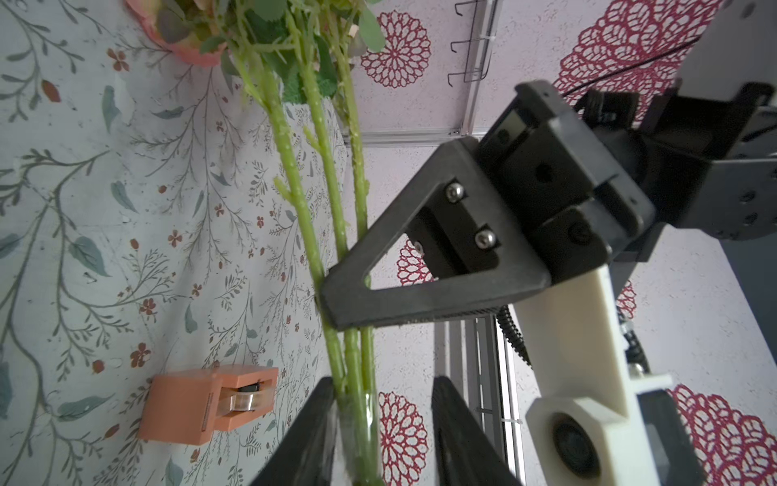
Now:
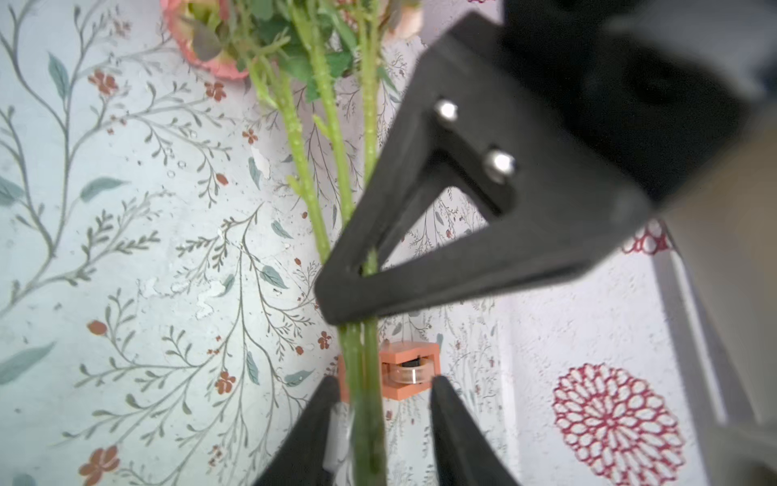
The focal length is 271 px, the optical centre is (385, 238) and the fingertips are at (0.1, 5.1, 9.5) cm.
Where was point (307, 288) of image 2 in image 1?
[138, 282]
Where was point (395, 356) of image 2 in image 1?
[237, 379]
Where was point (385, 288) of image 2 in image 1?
[398, 303]
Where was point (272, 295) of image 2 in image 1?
[80, 282]
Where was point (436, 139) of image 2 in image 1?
[433, 203]
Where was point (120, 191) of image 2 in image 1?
out of view
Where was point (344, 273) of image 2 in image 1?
[359, 282]
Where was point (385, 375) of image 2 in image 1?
[220, 402]
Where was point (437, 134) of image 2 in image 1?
[437, 200]
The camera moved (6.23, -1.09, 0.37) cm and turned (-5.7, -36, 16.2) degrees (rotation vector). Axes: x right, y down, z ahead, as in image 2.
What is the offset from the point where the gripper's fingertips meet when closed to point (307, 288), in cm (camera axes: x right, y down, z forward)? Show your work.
Match in image 1: (138, 282)
Lens distortion: small
With the camera's turn undone = (138, 282) rotated by (5.7, 36, -16.2) degrees = (367, 276)
Shift in x = 367 − 307 = 60 px
Pixels from centre = 367 − 385 = -18 px
Depth = (focal length × move right − pixels from centre × move ahead) / shift = (271 × 6.23 − (-18) × 0.37) / 60 = (1688.33 − (-6.66)) / 60 = 1694.99 / 60 = 28.2 cm
Right of the camera ≈ -8.2 cm
Down from the camera ≈ 4.9 cm
Offset = (right, down, depth) − fingertips = (-8.2, 4.9, 28.2) − (0.1, 5.1, 9.5) = (-8.3, -0.2, 18.7) cm
Between the fingers? no
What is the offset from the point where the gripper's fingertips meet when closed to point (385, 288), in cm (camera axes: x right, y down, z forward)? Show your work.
Match in image 1: (398, 303)
Lens distortion: small
With the camera's turn undone = (398, 303) rotated by (5.7, 36, -16.2) degrees = (619, 252)
Shift in x = 619 − 385 = 234 px
Pixels from centre = 619 − 385 = 234 px
Depth = (focal length × move right − pixels from centre × move ahead) / shift = (271 × 6.23 − 234 × 0.37) / 234 = (1688.33 − 86.58) / 234 = 1601.75 / 234 = 6.8 cm
Right of the camera = (x − centre x) × depth / focal length = (385 − 385) × 6.8 / 271 = 0.0 cm
Down from the camera = (y − centre y) × depth / focal length = (288 − 238) × 6.8 / 271 = 1.3 cm
Offset = (right, down, depth) − fingertips = (0.0, 1.3, 6.8) − (0.1, 5.1, 9.5) = (-0.1, -3.8, -2.7) cm
Between the fingers? no
